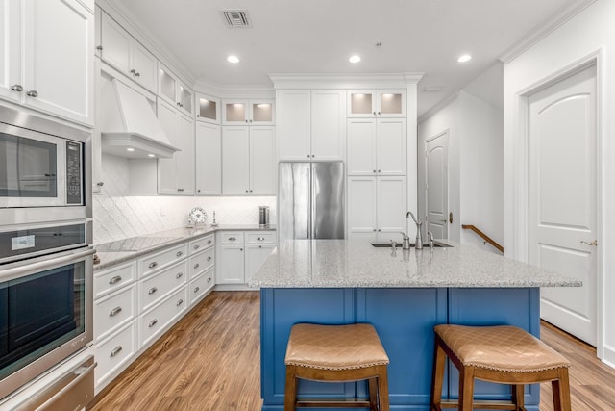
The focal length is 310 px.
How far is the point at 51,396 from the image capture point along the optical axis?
51.8 inches

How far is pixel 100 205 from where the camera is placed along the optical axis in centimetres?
279

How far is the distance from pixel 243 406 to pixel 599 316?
2838mm

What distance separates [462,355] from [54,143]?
200 cm

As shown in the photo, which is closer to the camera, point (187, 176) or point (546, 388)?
point (546, 388)

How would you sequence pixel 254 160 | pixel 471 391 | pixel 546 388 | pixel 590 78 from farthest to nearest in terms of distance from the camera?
pixel 254 160 → pixel 590 78 → pixel 546 388 → pixel 471 391

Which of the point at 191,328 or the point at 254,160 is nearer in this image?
the point at 191,328

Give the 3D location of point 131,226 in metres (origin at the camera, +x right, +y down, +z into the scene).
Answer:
(-1.86, 0.22, 3.23)

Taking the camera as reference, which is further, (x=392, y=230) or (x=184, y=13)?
(x=392, y=230)

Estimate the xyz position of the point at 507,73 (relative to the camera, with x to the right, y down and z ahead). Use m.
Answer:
(2.36, -1.55, 3.61)

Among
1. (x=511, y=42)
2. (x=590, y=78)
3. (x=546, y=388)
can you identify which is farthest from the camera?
(x=511, y=42)

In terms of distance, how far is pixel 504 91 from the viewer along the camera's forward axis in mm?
3664

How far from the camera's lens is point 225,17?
2850 mm

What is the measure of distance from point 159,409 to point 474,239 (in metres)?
4.48

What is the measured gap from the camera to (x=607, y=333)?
2.39 metres

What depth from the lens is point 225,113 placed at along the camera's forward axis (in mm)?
4621

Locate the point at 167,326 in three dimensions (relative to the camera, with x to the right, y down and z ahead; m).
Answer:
(-1.35, 1.17, 2.96)

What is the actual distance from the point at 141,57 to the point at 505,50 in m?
3.95

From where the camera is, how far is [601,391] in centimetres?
203

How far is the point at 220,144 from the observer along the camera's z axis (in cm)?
460

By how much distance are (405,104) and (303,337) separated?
3.65 m

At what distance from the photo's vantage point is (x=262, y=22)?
116 inches

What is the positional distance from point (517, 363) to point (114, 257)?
95.2 inches
